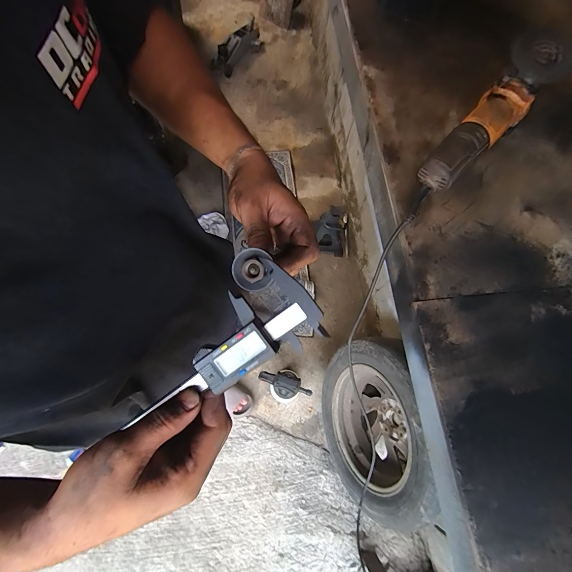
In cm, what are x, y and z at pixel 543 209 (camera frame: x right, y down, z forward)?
(40.4, -12.0, 47.6)

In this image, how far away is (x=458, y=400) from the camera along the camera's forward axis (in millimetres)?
378

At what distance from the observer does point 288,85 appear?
1.960 m

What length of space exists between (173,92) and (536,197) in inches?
21.52

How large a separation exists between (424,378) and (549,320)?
186 mm

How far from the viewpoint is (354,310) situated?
4.666 ft

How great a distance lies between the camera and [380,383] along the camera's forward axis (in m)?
1.124

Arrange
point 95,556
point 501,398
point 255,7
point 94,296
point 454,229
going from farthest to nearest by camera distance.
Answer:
point 255,7 → point 95,556 → point 454,229 → point 501,398 → point 94,296

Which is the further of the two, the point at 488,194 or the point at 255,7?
the point at 255,7

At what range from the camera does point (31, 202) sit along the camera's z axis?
6.70 inches

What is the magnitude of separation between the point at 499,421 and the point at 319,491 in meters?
0.976

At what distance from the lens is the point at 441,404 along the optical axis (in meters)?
0.376

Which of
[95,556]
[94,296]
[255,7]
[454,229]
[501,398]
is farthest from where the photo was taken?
[255,7]

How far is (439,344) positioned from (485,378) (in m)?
0.067

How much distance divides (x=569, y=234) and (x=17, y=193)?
65.3 centimetres

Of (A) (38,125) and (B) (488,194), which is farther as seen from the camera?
(B) (488,194)

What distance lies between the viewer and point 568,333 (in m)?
0.413

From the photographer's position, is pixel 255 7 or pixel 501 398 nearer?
pixel 501 398

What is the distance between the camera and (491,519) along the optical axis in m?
0.336

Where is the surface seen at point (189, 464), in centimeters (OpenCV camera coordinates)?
(-6.7, 12.3, 21.0)

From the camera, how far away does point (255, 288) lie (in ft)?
0.773

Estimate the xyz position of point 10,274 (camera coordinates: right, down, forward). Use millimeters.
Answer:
(-154, -6, 169)

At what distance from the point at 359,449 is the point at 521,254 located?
0.914 meters
